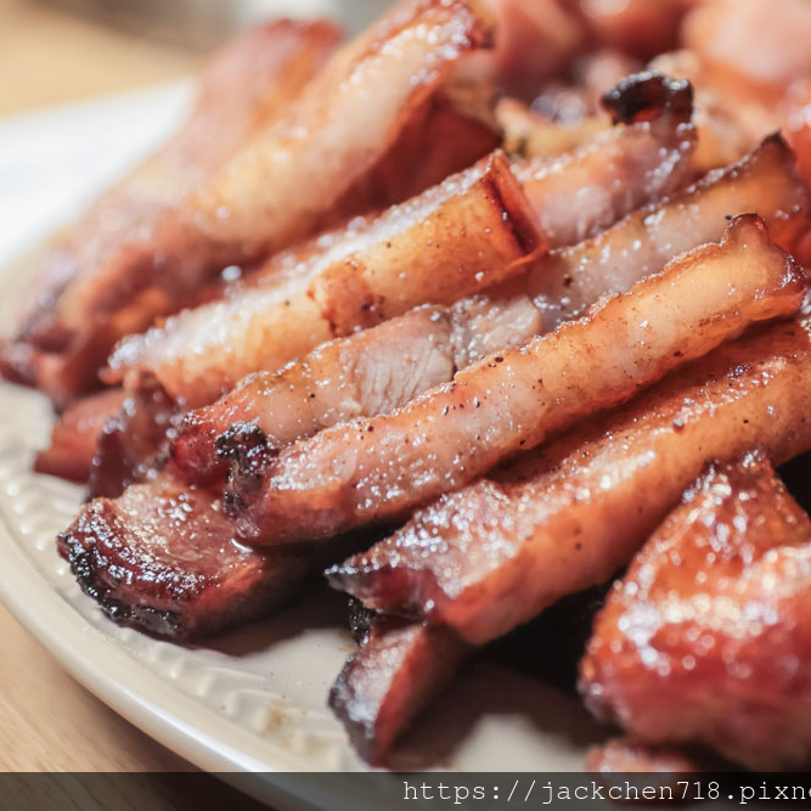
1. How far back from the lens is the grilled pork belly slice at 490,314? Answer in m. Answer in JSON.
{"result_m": 0.210}
